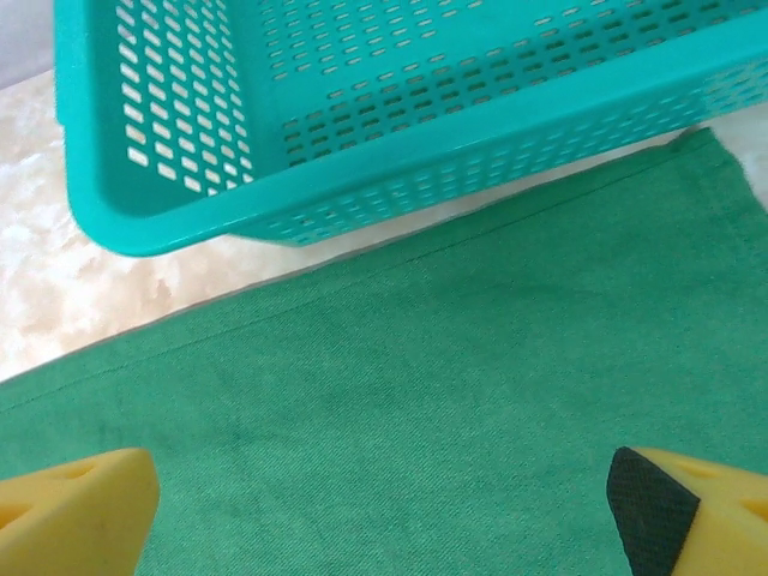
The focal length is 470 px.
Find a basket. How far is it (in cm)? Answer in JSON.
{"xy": [361, 180], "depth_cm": 14.1}
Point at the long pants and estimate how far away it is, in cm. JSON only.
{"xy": [420, 384], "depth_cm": 22.2}
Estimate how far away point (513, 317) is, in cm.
22.1
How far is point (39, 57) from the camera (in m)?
0.338
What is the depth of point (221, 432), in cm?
23.6
